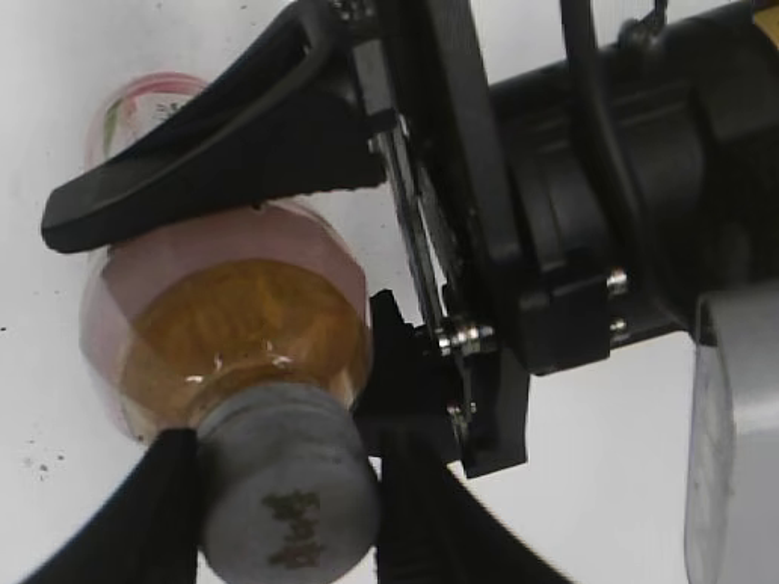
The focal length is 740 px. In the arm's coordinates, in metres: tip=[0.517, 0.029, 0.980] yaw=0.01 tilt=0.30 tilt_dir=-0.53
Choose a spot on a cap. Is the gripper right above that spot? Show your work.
Cap: pixel (289, 513)
Going straight down, the gripper lands at: (292, 489)
Gap right in the picture ≈ -0.004 m
Gap up in the picture ≈ 0.006 m, after correcting for the viewing angle (in raw pixels, the point is below the landing spot)
Picture right, in the arm's axes = (cos(yaw), sin(yaw)) = (cos(0.01), sin(0.01)) = (1.000, 0.010)
Picture up, in the arm's axes = (-sin(yaw), cos(yaw)) = (-0.010, 1.000)
Move = gap right × picture right + gap up × picture up = -0.004 × (1.000, 0.010) + 0.006 × (-0.010, 1.000) = (-0.004, 0.006) m
New position = tip + move = (0.517, 0.029) + (-0.004, 0.006) = (0.513, 0.035) m
Distance to move = √((-0.004)² + 0.006²) = 0.007 m
Lined up (within 0.02 m)? 0.007 < 0.02, so yes
